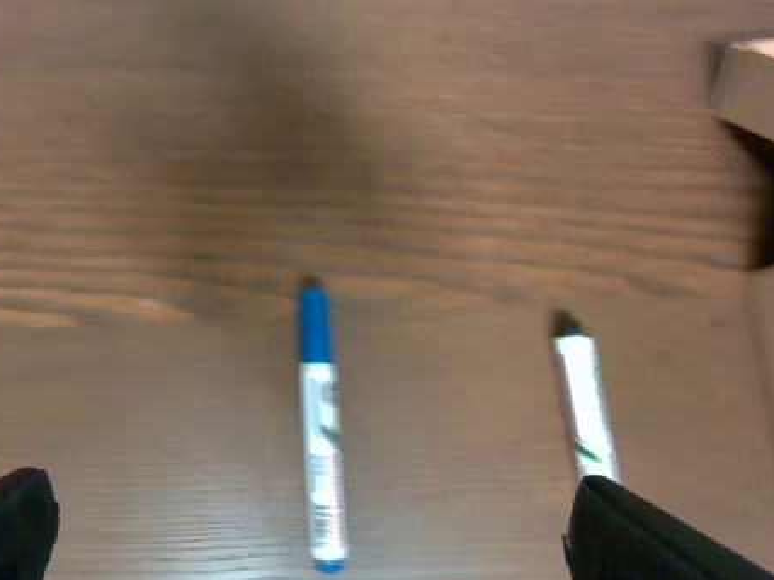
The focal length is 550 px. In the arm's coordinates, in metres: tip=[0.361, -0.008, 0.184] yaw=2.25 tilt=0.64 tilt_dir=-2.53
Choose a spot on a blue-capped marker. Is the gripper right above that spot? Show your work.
Blue-capped marker: at (315, 330)
Going straight down, the gripper lands at: (284, 438)
Gap right in the picture: about 0.014 m
Gap up in the picture: about 0.054 m
Picture right, in the arm's axes = (cos(yaw), sin(yaw)) = (cos(2.25), sin(2.25)) = (-0.628, 0.778)
Picture up, in the arm's axes = (-sin(yaw), cos(yaw)) = (-0.778, -0.628)
Move = gap right * picture right + gap up * picture up = 0.014 * (-0.628, 0.778) + 0.054 * (-0.778, -0.628) = (-0.051, -0.023) m
Goal = tip + move = (0.361, -0.008) + (-0.051, -0.023) = (0.310, -0.031) m
Length of the move = sqrt((-0.051)^2 + (-0.023)^2) = 0.056 m
Lined up (within 0.02 m)? 0.056 >= 0.02, so no
